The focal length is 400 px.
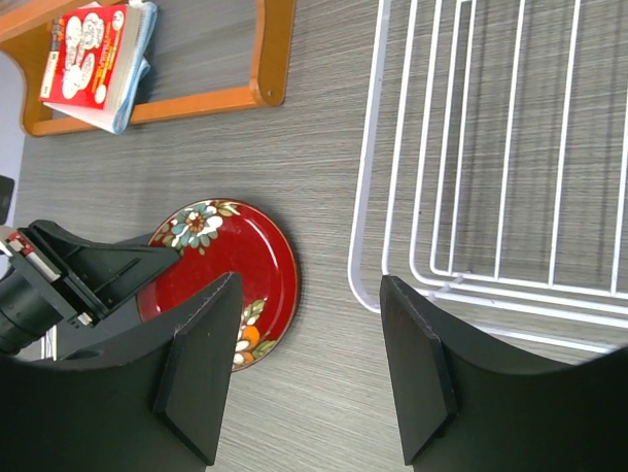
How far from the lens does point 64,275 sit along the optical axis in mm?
334

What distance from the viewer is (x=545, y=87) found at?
0.267 metres

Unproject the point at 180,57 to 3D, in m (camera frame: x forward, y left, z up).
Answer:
(0.476, 0.158, 0.212)

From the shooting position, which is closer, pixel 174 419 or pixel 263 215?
pixel 174 419

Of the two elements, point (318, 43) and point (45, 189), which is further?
point (45, 189)

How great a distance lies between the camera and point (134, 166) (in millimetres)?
514

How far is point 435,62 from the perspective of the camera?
30.9 centimetres

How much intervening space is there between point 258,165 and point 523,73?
239 mm

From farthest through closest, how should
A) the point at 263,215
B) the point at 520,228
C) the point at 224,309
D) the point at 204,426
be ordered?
the point at 263,215, the point at 520,228, the point at 224,309, the point at 204,426

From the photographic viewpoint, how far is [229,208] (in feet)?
1.232

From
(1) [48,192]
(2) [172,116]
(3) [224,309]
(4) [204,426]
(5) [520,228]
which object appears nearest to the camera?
(4) [204,426]

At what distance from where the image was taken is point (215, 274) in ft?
1.276

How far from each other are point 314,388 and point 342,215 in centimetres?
14.9

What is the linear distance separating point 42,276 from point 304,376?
229 mm

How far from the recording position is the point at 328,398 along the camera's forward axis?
33.7cm

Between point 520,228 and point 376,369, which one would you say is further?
point 376,369

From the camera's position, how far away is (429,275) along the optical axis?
30.0cm

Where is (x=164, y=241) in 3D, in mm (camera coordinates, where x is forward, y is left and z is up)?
(390, 145, -5)

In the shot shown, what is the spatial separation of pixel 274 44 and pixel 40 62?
18.66 inches

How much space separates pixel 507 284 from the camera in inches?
10.66

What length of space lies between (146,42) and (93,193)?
21.9 centimetres

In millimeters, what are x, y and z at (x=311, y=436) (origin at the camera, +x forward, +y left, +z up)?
(343, 2, -171)

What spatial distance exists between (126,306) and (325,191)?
0.300 m
